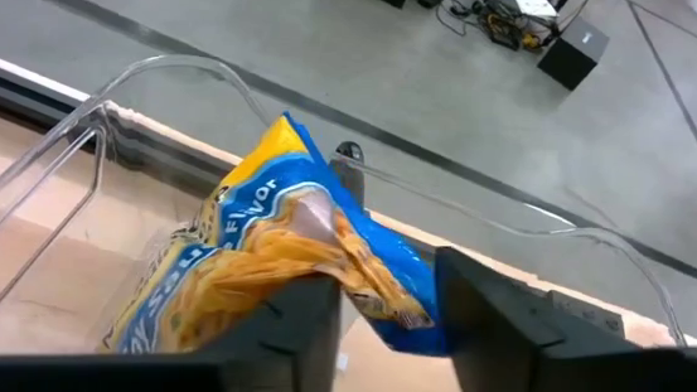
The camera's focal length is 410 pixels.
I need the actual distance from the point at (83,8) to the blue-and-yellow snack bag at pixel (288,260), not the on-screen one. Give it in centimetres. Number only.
187
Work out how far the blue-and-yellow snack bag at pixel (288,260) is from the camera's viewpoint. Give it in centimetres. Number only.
10
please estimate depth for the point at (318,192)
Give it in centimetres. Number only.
11
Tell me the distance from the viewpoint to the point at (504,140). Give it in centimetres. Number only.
199
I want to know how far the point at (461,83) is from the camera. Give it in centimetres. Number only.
216
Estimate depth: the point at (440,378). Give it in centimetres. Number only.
24
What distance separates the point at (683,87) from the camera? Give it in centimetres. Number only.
320
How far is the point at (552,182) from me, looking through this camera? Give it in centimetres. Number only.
192
